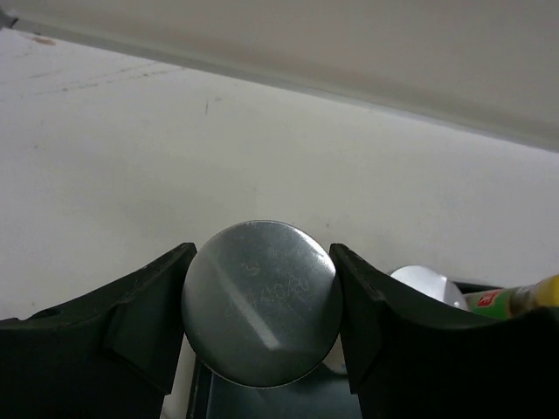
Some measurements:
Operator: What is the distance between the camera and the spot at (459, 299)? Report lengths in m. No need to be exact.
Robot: 0.21
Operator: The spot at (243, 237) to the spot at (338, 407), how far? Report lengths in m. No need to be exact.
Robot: 0.25
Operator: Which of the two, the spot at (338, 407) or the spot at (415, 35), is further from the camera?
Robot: spot at (415, 35)
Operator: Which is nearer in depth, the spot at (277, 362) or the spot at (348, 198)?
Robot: spot at (277, 362)
